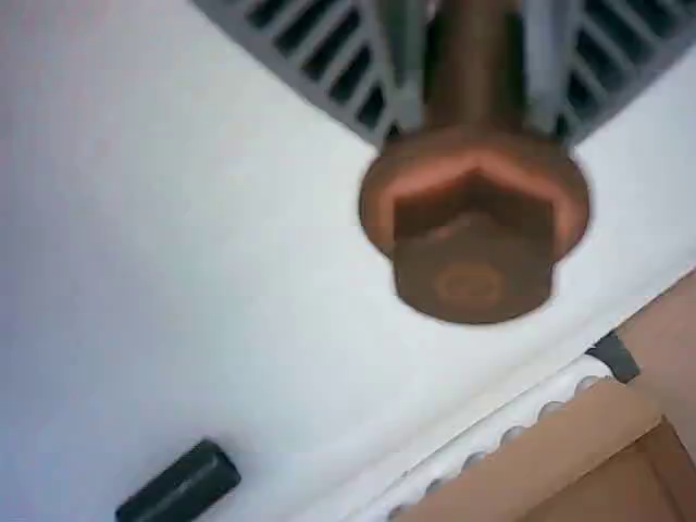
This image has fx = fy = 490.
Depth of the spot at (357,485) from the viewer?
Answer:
About 33 centimetres.
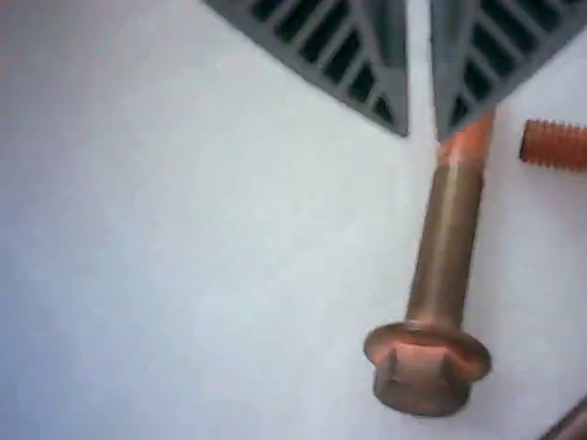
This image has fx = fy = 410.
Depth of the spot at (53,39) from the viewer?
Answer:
About 18 centimetres.
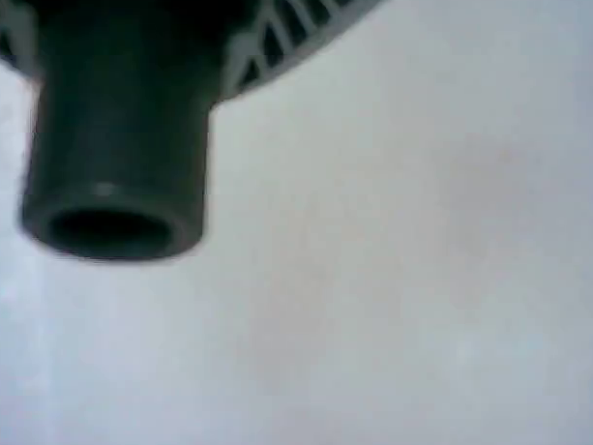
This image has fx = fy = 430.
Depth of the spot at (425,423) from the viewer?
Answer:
About 21 centimetres.
